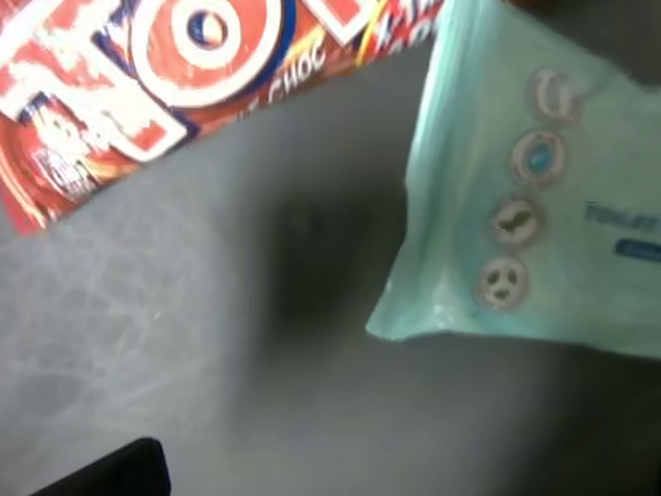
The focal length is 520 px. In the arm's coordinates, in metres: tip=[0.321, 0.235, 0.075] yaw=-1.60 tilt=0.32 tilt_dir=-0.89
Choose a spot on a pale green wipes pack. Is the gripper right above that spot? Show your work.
Pale green wipes pack: pixel (634, 223)
Where the gripper would land: (356, 358)
Offset right in the picture ≈ 0.066 m
Offset up in the picture ≈ 0.041 m
Picture right, in the arm's axes = (cos(yaw), sin(yaw)) = (cos(-1.60), sin(-1.60)) = (-0.029, -1.000)
Picture up, in the arm's axes = (-sin(yaw), cos(yaw)) = (1.000, -0.029)
Move = offset right * picture right + offset up * picture up = 0.066 * (-0.029, -1.000) + 0.041 * (1.000, -0.029) = (0.039, -0.067) m
New position = tip + move = (0.321, 0.235) + (0.039, -0.067) = (0.360, 0.168) m
Length of the move = sqrt(0.039^2 + (-0.067)^2) = 0.078 m
Lined up (within 0.02 m)? 0.078 >= 0.02, so no
